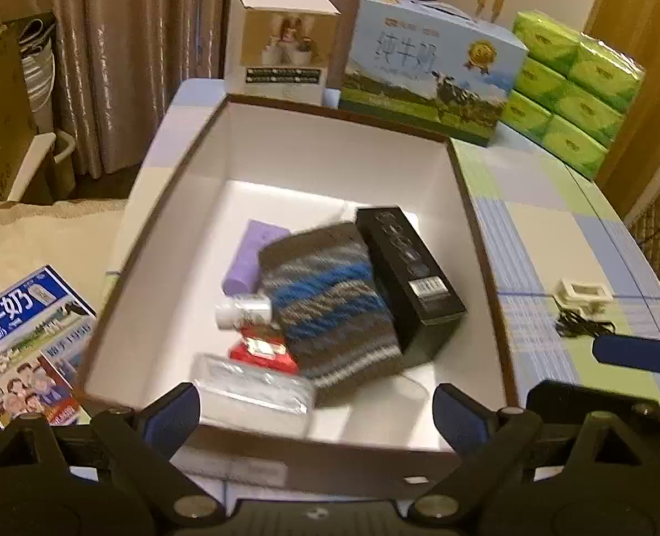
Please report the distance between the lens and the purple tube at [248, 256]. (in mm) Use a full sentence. The range from the camera to the purple tube at [248, 256] is 374 mm.
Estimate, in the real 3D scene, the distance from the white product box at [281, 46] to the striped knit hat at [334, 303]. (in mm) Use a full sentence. The distance from the white product box at [281, 46] to the striped knit hat at [334, 303] is 378 mm.
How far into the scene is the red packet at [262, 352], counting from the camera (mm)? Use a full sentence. From where the picture was taken, the red packet at [262, 352] is about 295 mm away.
